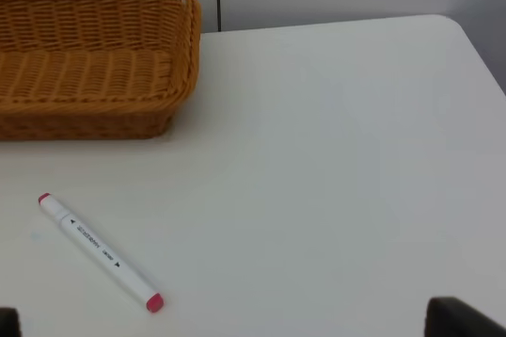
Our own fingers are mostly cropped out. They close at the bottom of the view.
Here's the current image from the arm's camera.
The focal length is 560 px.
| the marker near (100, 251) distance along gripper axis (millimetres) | 285 |
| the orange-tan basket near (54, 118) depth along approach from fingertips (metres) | 0.386 |
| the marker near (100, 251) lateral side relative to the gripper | left |
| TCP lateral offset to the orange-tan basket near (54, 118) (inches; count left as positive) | 5.3 |
